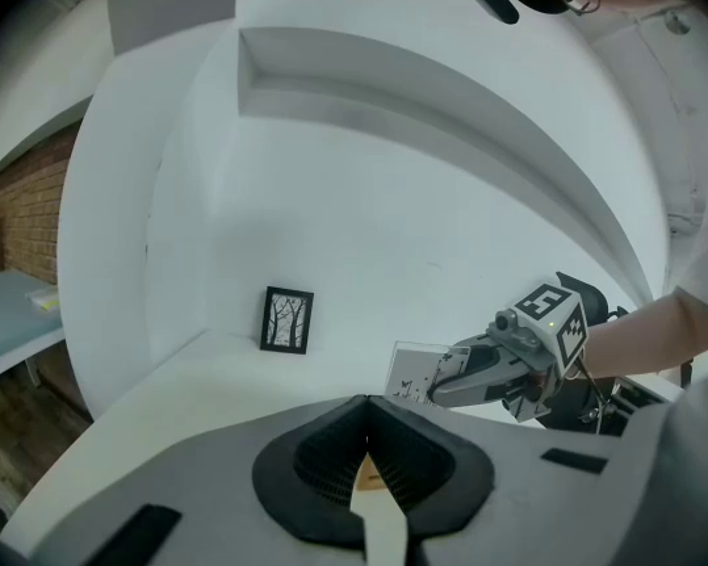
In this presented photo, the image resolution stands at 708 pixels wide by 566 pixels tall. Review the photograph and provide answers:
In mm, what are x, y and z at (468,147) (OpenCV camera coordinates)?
(330, -410, 478)

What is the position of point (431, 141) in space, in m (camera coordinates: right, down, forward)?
(0.207, -0.397, 0.466)

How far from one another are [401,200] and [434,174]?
127 mm

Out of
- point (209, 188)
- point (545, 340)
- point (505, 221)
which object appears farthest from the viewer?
point (505, 221)

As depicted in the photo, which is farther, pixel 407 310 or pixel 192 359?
pixel 407 310

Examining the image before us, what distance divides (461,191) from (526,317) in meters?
0.457

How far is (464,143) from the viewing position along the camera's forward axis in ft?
1.559

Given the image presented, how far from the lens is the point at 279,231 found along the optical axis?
456 millimetres

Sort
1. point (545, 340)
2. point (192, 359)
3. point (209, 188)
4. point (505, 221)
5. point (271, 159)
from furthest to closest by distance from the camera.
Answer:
point (505, 221) > point (271, 159) > point (209, 188) > point (192, 359) > point (545, 340)

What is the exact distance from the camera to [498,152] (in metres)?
0.490

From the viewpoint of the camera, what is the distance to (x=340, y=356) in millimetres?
508

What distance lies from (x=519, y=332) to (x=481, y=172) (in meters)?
0.542

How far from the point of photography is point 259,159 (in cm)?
42.5

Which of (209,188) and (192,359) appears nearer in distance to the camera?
(192,359)

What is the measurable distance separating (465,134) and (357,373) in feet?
2.439

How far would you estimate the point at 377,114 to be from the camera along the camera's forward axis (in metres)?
0.440

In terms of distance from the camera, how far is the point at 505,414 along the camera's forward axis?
33.0 centimetres

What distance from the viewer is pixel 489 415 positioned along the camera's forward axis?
0.327 metres

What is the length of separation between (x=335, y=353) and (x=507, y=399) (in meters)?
0.414

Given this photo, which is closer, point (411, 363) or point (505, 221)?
point (411, 363)

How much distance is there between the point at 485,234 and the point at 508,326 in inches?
17.44

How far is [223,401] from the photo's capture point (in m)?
0.262

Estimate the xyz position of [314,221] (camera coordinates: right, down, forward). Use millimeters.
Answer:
(-94, -148, 463)
